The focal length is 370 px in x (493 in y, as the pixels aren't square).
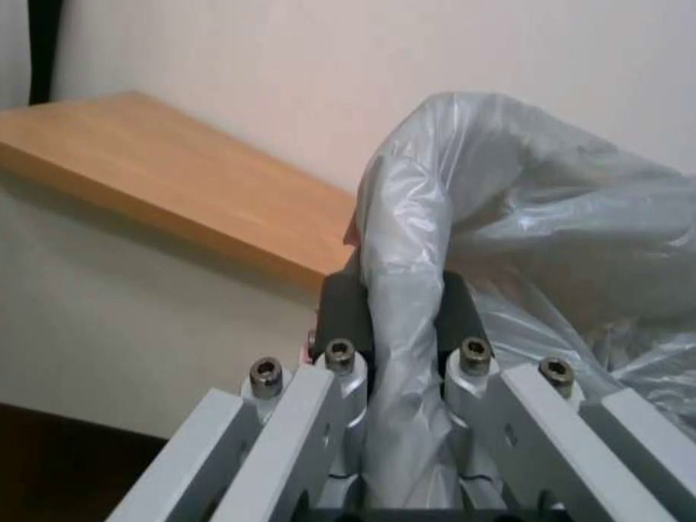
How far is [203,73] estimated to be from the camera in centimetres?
53.8

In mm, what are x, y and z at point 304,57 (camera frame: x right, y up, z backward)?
(-65, 231, -557)

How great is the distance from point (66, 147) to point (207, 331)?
0.427 ft

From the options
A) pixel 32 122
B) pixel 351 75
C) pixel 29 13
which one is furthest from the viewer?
pixel 351 75

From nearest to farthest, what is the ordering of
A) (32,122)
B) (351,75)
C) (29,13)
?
(32,122) < (29,13) < (351,75)

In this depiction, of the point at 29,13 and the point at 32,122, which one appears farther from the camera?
the point at 29,13

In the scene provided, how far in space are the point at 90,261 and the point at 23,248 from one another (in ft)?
0.135

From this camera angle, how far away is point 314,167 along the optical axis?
59.7cm

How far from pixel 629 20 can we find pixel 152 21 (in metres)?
0.777

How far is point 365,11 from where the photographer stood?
1.828ft

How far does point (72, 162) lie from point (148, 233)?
5.2 cm

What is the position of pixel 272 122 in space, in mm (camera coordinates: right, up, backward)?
(-117, 161, -571)

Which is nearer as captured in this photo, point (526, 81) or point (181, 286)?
point (181, 286)

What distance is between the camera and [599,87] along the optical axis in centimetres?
65.2

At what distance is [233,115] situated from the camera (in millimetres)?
559

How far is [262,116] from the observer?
22.30 inches

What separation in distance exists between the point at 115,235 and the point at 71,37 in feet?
1.300

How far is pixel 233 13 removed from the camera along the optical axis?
526 millimetres

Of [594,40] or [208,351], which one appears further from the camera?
[594,40]

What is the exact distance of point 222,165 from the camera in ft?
1.237

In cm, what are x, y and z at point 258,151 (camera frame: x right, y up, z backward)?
(-12.5, 11.6, -52.1)

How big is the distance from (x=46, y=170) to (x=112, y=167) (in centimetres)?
3.9

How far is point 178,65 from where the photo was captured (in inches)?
20.85
